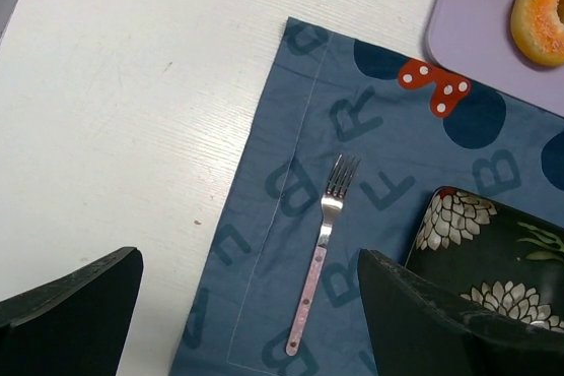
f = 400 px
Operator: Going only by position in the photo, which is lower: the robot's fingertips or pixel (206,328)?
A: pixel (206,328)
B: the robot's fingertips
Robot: A: pixel (206,328)
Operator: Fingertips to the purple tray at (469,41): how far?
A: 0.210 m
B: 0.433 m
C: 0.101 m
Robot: B: 0.433 m
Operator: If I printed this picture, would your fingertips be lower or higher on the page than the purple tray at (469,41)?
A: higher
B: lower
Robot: B: lower
